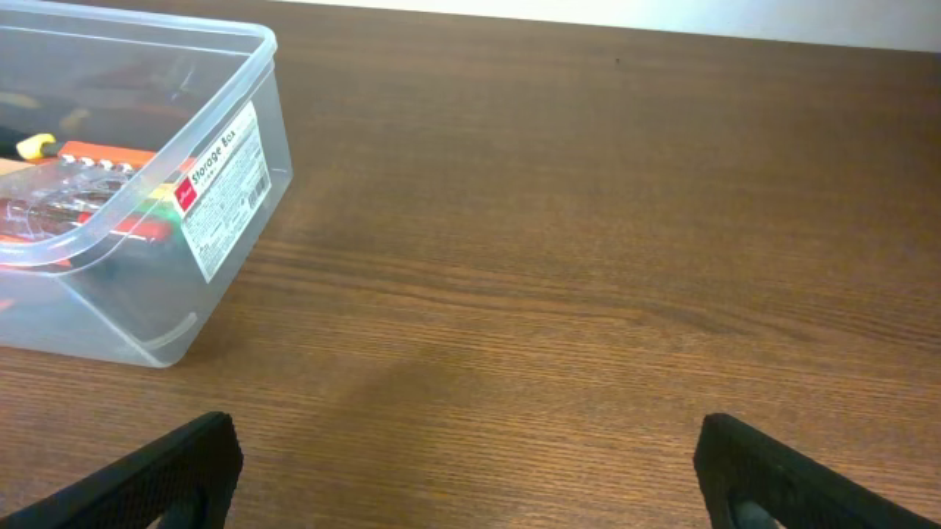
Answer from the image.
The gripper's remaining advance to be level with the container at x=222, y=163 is 0.17 meters.
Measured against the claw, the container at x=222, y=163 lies left.
